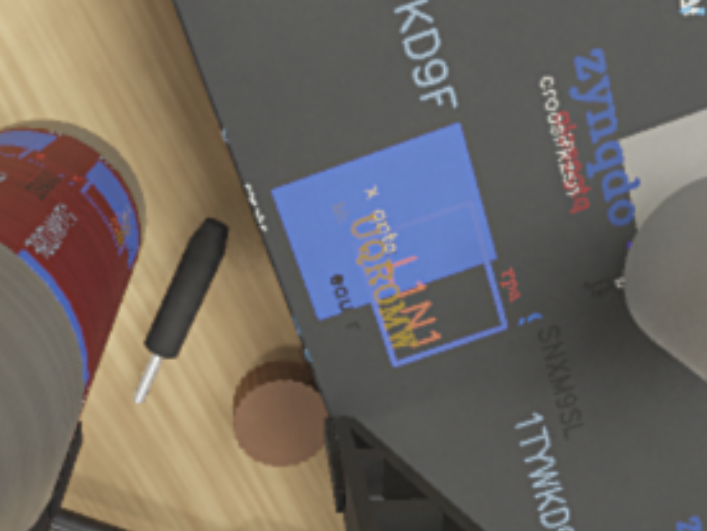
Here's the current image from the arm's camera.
Operator: Depth reading at point (x=531, y=52)? Round it. Answer in a sentence.
Robot: It's 6 inches away.
Operator: Tell which is farther away: the cap at (x=280, y=414) or the box at (x=531, y=116). Answer in a sentence.
Robot: I think the cap.
Operator: Is point (x=680, y=219) or the plug at (x=183, y=298) the nearer one? Answer in a sentence.
Robot: Point (x=680, y=219) is closer.
Operator: How far from the camera would you say point (x=580, y=406) is? Round it. Tell me briefly.
Robot: Approximately 7 inches.
Operator: In this image, which is closer: point (x=695, y=6) or point (x=234, y=211)? Tell me briefly.
Robot: Point (x=695, y=6).
Operator: If you measured straight from the box at (x=531, y=116) to the cap at (x=280, y=414) with a ruler, what would you get? Round it. Answer in a sentence.
Robot: That's roughly 4 inches.
